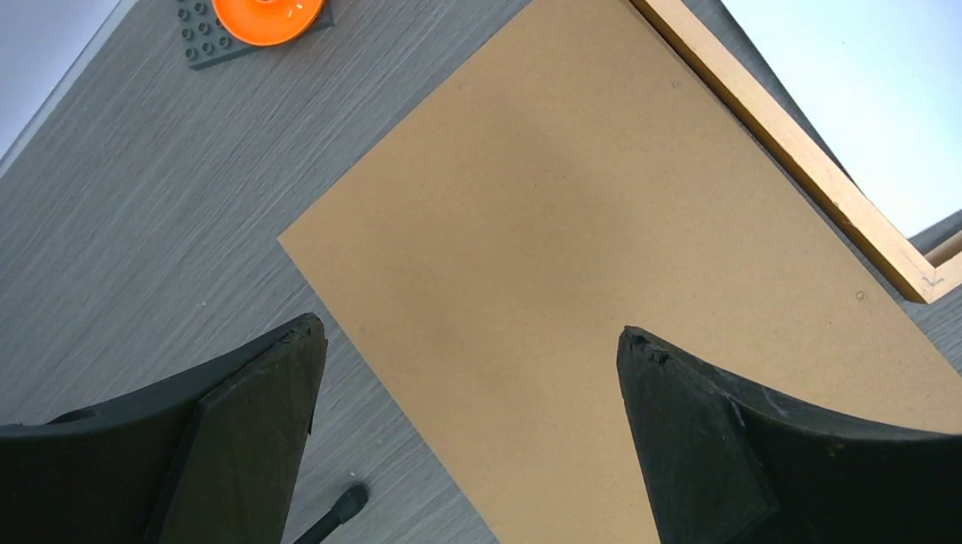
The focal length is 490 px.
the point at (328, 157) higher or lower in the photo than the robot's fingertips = higher
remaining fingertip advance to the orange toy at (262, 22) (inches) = 11.3
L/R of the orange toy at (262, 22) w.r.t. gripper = left
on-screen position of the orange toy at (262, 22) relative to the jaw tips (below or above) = above
